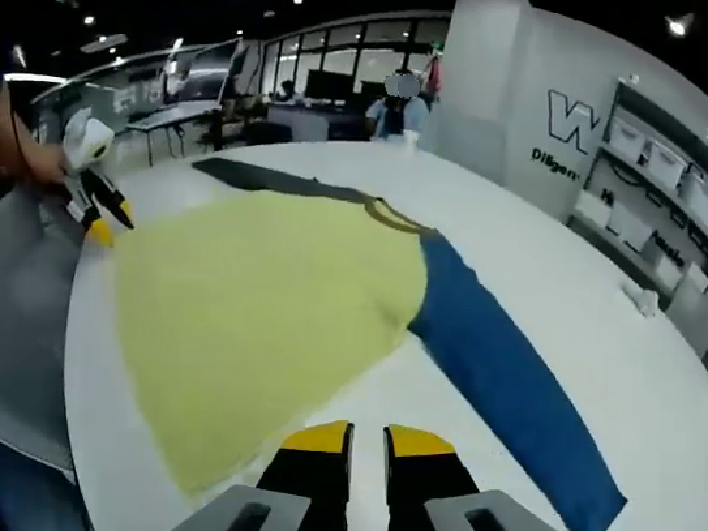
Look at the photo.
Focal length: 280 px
the point at (466, 141) to the blue sleeve located at (513, 385) dist ... 125 cm
the point at (175, 475) depth value ... 11 cm
closest to lens, the blue sleeve located at (513, 385) or the point at (413, 427) ... the point at (413, 427)
the point at (236, 214) depth beyond the point at (243, 418) ... 22 cm
